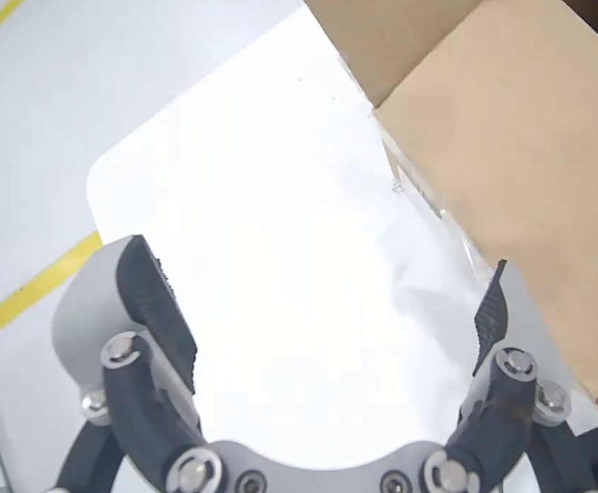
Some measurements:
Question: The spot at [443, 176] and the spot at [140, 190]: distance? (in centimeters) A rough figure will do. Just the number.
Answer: 44

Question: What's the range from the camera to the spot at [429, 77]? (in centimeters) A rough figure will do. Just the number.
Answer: 22

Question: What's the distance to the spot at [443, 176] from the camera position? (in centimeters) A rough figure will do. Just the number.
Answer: 22

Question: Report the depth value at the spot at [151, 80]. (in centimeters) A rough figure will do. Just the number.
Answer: 138

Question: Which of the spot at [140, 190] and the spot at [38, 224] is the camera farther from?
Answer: spot at [38, 224]

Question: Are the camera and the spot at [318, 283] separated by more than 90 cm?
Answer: No.

